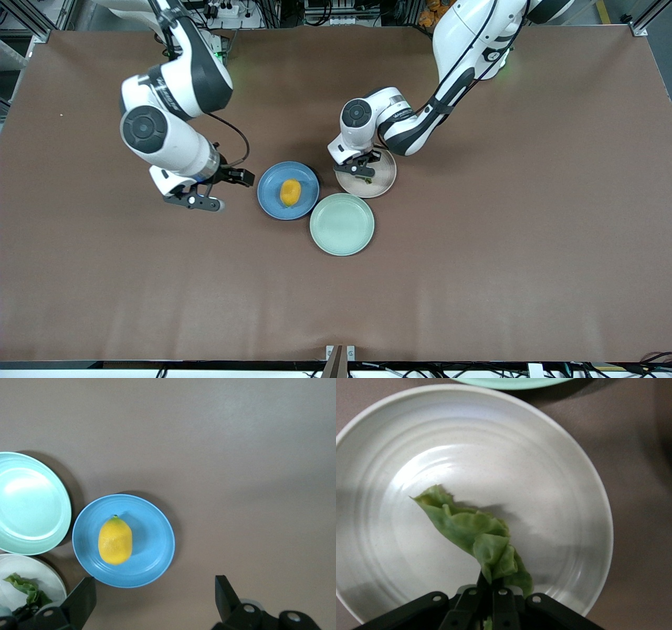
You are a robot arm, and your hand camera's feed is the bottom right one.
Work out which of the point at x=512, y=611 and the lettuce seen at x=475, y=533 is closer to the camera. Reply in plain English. The point at x=512, y=611 is closer to the camera.
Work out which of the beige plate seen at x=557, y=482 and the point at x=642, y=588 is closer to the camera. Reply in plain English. The beige plate seen at x=557, y=482 is closer to the camera.
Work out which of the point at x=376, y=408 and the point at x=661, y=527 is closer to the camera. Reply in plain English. The point at x=376, y=408 is closer to the camera.
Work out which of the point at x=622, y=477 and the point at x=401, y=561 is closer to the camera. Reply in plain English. The point at x=622, y=477 is closer to the camera.
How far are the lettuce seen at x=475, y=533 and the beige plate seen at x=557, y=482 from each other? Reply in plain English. Approximately 6.4 centimetres.
